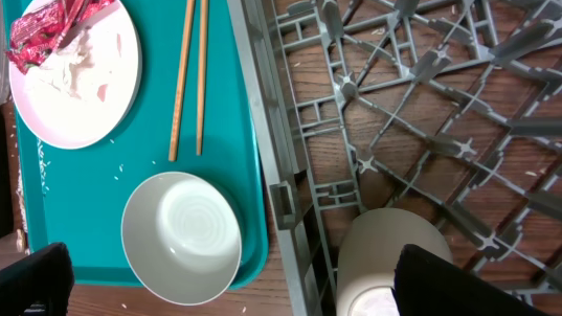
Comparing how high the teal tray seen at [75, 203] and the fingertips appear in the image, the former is higher.
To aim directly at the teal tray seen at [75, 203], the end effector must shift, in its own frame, down.
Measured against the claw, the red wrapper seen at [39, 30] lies left.
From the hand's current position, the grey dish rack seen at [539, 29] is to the right.
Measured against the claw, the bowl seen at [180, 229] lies left.
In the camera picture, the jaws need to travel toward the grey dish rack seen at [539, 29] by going up.
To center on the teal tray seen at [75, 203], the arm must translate left.
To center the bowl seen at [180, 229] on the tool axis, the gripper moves 5 centimeters to the left and 16 centimeters down.
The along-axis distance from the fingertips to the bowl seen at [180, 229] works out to 20 centimeters.
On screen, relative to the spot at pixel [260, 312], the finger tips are higher.
